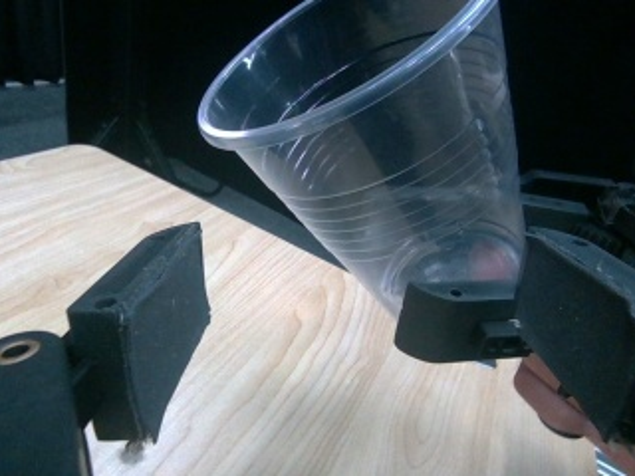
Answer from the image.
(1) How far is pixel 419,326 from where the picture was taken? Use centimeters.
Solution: 11.7
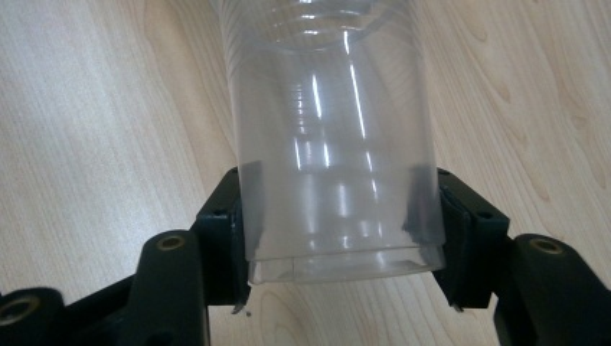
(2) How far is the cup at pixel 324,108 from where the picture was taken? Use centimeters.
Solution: 7.5
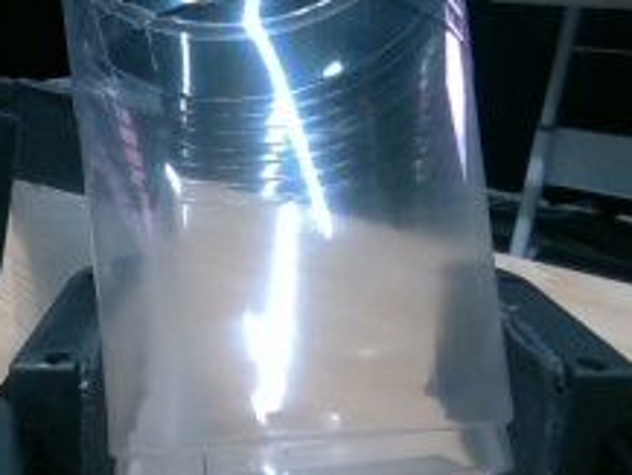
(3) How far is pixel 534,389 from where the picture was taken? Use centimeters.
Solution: 8.6
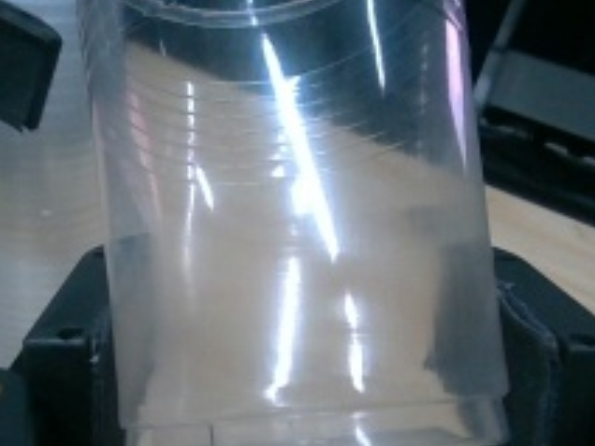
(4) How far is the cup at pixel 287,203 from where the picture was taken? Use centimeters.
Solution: 7.1
